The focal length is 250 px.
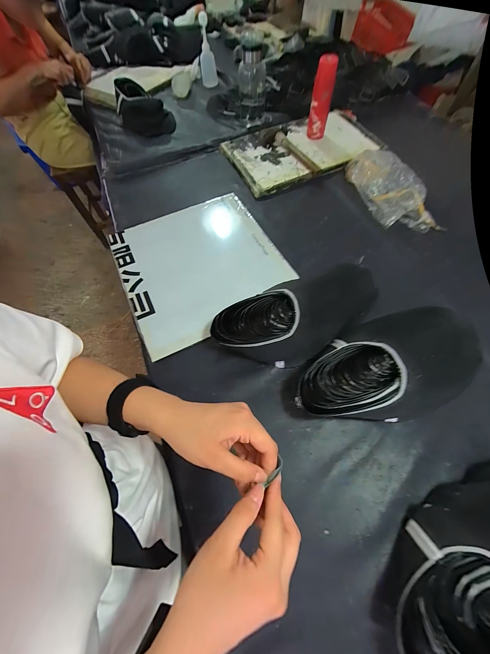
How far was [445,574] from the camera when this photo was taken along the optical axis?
30.4 cm

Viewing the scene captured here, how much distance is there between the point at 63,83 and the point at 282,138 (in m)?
0.99

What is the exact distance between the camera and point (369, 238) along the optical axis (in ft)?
2.06

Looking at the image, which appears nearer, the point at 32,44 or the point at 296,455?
the point at 296,455

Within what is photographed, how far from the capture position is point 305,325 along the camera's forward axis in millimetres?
441

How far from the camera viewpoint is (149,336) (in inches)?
21.08

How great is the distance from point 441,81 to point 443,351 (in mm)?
2452

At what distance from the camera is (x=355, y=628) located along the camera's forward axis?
1.060 feet

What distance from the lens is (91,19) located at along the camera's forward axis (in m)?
1.20

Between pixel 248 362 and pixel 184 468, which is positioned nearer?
pixel 184 468

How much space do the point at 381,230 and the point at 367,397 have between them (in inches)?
18.27

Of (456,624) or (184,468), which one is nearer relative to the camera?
(456,624)

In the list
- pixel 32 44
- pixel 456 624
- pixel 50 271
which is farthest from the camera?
pixel 50 271

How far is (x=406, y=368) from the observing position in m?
0.39

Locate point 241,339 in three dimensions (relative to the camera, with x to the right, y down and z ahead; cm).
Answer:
(-0.6, 2.2, 46.0)

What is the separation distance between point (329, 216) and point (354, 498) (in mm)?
637

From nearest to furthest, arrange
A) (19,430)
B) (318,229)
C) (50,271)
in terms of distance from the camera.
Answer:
1. (19,430)
2. (318,229)
3. (50,271)

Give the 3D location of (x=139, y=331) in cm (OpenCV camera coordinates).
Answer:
(-23.0, 0.9, 54.5)

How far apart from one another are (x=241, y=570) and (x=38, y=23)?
1867mm

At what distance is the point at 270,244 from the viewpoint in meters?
0.64

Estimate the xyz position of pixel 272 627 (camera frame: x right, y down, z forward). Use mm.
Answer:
(37, 399, 333)

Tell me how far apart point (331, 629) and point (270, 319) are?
435 mm

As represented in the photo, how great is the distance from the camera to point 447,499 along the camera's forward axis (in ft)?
1.15
